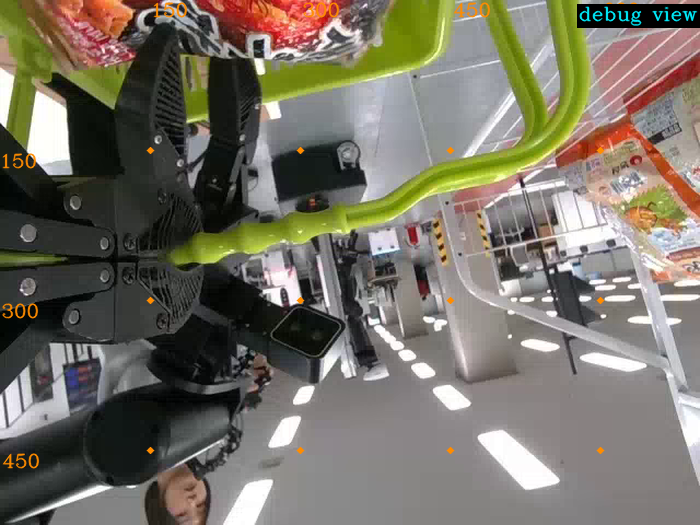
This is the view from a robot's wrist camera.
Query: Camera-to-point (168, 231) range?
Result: around 17.3 centimetres
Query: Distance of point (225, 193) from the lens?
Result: around 29.6 centimetres
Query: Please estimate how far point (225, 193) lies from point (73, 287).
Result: around 17.8 centimetres
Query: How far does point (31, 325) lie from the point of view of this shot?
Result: around 12.3 centimetres
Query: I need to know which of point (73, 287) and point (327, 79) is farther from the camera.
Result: point (327, 79)
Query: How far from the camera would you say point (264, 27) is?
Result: around 20.9 centimetres
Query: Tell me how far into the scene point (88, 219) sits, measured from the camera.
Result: around 13.2 centimetres
